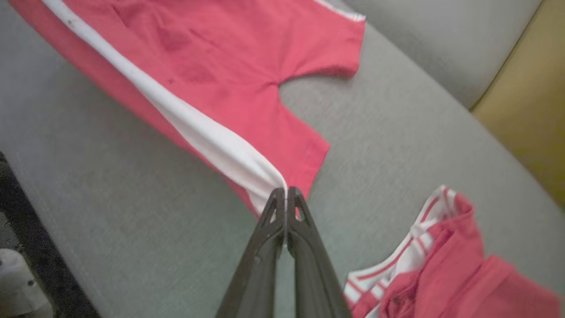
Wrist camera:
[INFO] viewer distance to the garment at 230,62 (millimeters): 229
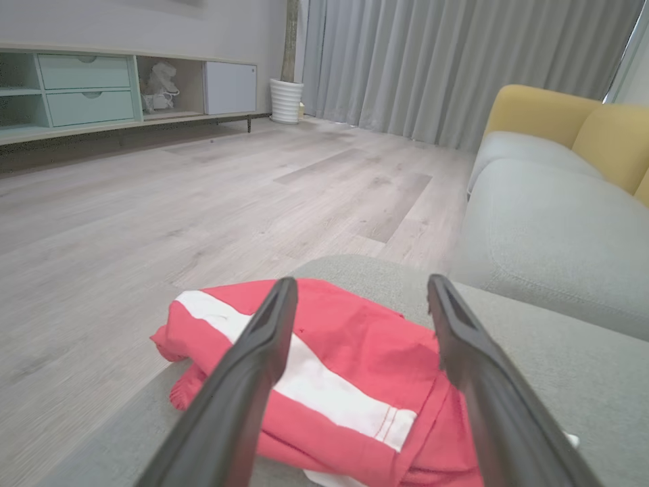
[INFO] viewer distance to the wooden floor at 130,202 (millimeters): 1361
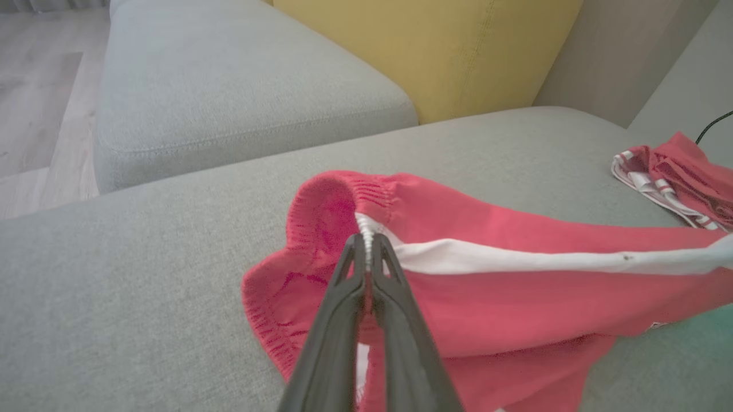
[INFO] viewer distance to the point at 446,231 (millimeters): 131
